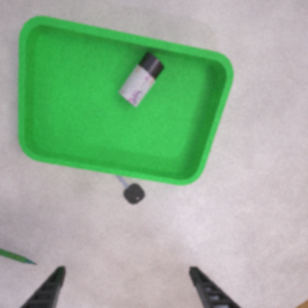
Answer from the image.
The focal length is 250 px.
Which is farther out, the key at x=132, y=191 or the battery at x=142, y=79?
The key
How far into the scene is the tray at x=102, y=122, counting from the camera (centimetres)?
31.7 cm
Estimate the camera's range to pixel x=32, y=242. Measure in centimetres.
33.6 cm
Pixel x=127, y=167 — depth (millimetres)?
320 mm
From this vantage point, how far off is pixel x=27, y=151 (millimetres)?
279 mm
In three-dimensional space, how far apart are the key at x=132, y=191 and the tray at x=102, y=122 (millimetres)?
99 mm
